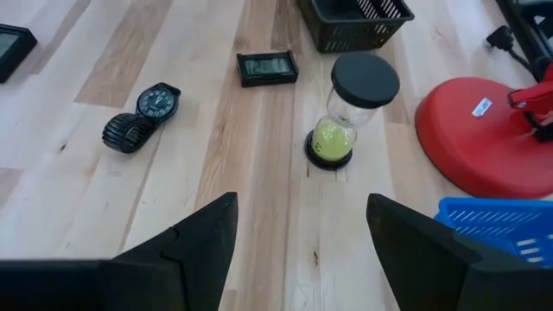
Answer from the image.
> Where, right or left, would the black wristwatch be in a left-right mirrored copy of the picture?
Right.
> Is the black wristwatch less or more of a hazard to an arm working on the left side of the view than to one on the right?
More.
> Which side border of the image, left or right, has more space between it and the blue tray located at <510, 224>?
Left.
